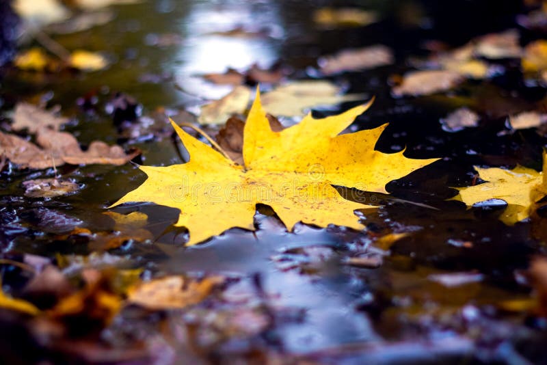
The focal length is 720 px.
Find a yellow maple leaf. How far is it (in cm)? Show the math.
Location: (275, 176)
Edge pixels: (116, 203), (433, 159)
Size in pixels = √((433 - 116)² + (203 - 159)²) = 320 px
Physical size ≈ 14.9 cm
Distance = focal length · physical size / size in pixels = 720 · 14.9 / 320 = 33.5 cm
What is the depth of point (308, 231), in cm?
31.8
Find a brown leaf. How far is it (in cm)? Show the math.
Location: (171, 292)
Edge pixels: (127, 298), (223, 281)
Size in pixels = √((223 - 127)² + (298 - 281)²) = 97 px
Physical size ≈ 3.8 cm
Distance = focal length · physical size / size in pixels = 720 · 3.8 / 97 = 28.2 cm
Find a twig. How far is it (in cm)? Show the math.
Location: (52, 46)
Edge pixels: (35, 33), (70, 59)
Size in pixels = √((70 - 35)² + (59 - 33)²) = 44 px
Physical size ≈ 3.7 cm
Distance = focal length · physical size / size in pixels = 720 · 3.7 / 44 = 60.5 cm
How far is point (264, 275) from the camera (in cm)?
29.7
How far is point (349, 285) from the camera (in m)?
0.292
